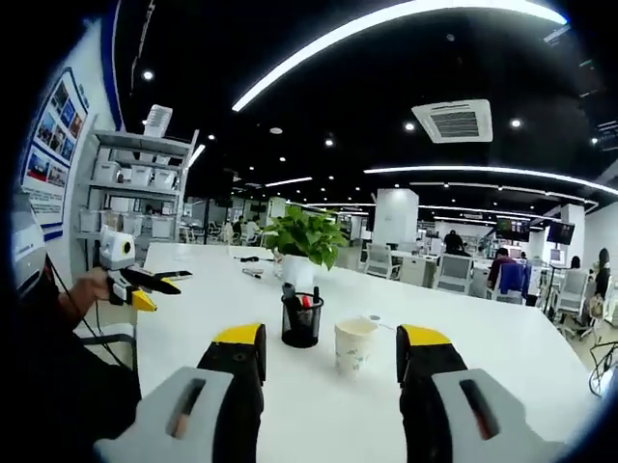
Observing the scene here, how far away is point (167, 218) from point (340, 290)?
2.127 metres

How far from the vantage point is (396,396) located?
0.222 metres

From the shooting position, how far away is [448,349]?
6.5cm

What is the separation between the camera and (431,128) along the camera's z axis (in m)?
2.161

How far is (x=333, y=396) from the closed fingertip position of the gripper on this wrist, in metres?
0.206

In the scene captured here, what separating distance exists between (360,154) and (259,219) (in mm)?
3119

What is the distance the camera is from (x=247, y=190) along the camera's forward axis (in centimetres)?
521.3

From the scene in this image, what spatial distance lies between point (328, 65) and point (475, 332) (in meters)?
2.584

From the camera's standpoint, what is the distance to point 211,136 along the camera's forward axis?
3437 mm

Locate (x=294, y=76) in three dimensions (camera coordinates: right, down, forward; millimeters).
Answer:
(-356, -1975, 1925)

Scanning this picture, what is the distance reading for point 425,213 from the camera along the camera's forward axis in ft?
17.557

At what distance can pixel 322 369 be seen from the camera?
29.7 cm

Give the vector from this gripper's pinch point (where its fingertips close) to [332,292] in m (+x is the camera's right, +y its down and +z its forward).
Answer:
(0.024, 0.171, 0.661)

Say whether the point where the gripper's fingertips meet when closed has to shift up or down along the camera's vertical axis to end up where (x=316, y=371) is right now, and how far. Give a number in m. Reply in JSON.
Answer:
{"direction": "down", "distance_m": 0.176}

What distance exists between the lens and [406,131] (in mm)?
2806

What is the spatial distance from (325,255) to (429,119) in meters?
2.303

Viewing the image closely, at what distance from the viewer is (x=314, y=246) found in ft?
2.576

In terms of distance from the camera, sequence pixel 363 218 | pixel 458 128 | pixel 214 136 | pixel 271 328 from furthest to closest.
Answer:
pixel 363 218, pixel 214 136, pixel 458 128, pixel 271 328

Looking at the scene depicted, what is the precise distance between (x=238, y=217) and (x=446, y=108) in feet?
17.000

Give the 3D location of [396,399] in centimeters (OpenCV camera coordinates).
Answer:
(10.9, 24.5, 21.6)

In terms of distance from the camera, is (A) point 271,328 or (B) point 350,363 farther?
(A) point 271,328

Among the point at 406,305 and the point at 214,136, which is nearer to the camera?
the point at 406,305

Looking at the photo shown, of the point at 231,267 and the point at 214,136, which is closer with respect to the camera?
the point at 231,267

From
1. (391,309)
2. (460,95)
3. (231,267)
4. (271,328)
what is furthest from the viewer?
(460,95)

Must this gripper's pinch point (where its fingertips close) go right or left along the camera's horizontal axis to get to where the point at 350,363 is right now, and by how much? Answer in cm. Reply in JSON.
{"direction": "right", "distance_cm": 3.0}

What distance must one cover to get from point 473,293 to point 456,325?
7.768 feet

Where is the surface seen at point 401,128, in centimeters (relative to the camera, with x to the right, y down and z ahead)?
(123.9, -172.0, 276.0)
